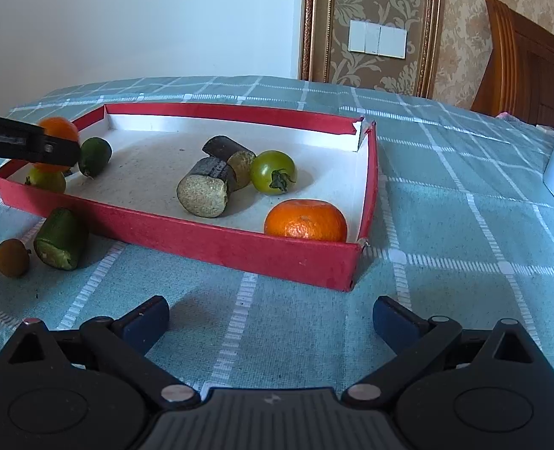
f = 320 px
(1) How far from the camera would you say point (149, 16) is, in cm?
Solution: 68.7 cm
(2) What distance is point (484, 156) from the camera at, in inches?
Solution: 13.8 in
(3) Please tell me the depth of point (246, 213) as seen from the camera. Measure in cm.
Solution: 22.2 cm
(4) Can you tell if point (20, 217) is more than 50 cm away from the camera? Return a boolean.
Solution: false
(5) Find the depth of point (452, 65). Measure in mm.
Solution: 832 mm
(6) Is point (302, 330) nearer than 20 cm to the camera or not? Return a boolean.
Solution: true
